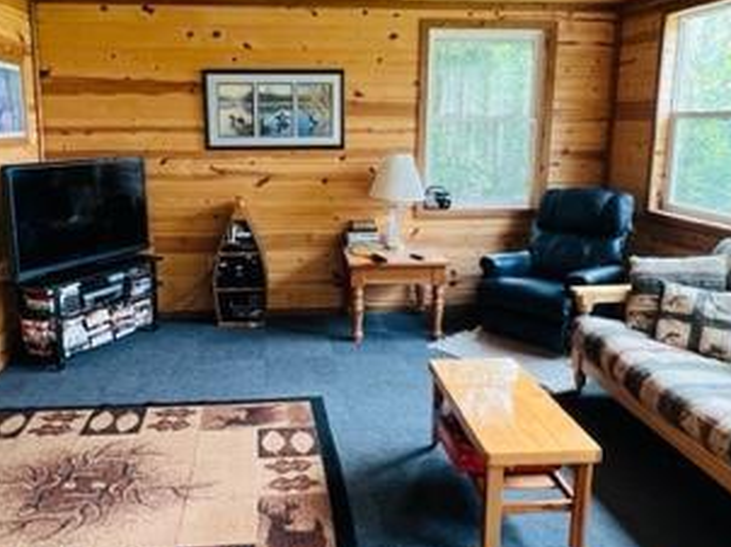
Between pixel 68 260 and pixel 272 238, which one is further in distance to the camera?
pixel 272 238

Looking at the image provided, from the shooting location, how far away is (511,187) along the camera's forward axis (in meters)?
5.01

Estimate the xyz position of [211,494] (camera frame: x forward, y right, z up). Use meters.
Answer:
(2.51, -0.61, -0.86)

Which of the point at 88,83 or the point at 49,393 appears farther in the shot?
the point at 88,83

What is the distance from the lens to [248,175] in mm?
4600

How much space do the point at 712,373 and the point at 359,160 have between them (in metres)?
2.73

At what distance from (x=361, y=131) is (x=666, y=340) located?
2499mm

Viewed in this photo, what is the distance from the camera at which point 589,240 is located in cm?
446

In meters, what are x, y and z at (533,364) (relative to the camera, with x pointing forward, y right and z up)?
(4.02, 1.02, -0.54)

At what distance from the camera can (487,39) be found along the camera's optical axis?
474cm

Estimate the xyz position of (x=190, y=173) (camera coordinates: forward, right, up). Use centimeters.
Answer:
(454, -130, 75)

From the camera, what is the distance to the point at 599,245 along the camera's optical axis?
4421 millimetres

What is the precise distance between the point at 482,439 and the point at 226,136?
3.12 metres

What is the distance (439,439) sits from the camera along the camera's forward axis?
110 inches

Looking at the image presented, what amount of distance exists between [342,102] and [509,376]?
2.59 metres

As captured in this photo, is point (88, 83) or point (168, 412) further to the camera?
point (88, 83)

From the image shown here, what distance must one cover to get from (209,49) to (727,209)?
11.6 feet

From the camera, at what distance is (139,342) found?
424 centimetres

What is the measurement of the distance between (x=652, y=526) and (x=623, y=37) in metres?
3.65

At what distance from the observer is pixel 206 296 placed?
15.7ft

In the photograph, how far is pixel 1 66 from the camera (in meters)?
3.67

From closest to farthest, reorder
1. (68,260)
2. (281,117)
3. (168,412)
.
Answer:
(168,412), (68,260), (281,117)

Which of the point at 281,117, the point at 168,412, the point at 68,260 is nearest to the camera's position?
the point at 168,412
